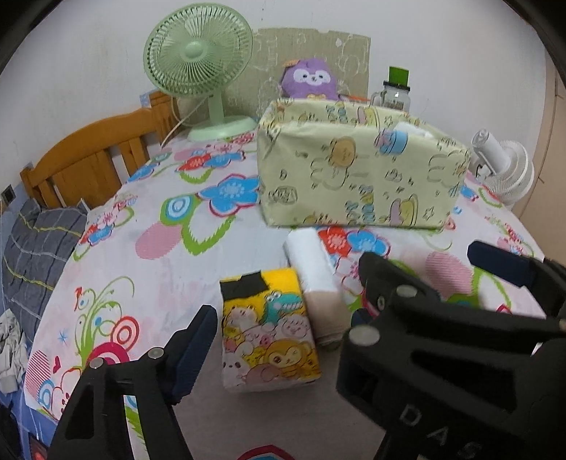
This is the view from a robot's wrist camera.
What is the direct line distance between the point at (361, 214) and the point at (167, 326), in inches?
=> I get 7.3 inches.
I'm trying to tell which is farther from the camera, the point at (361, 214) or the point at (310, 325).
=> That would be the point at (361, 214).
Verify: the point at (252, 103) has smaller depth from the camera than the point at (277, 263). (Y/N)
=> N
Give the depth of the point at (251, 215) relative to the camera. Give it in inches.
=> Somewhere near 8.9 inches.
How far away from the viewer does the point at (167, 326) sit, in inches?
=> I'd say 5.3 inches.
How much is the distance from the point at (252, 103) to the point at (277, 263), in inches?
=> It comes to 21.9 inches.
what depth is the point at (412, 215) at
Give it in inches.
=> Maybe 7.5 inches.
